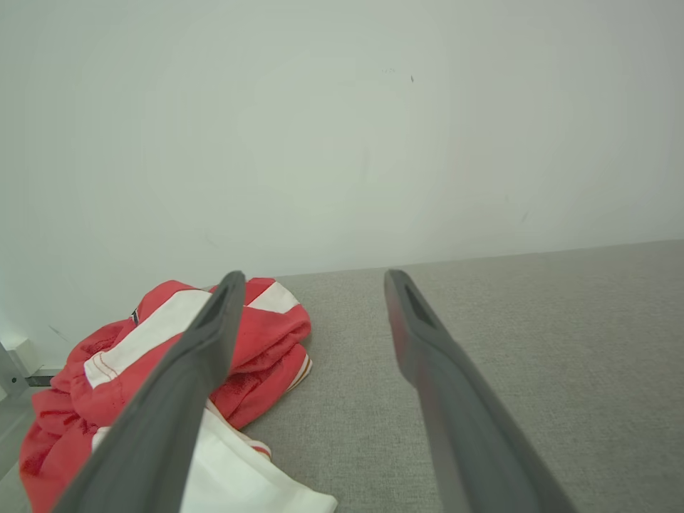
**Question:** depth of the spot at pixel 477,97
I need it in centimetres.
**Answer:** 57.4 centimetres

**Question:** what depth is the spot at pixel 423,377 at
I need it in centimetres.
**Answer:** 8.6 centimetres

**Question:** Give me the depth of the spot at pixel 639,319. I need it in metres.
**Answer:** 0.322 metres

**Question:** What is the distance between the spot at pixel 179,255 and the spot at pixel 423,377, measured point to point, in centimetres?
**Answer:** 70.2 centimetres

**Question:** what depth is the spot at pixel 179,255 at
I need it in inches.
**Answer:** 27.2 inches

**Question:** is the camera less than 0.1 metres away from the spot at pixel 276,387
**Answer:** No

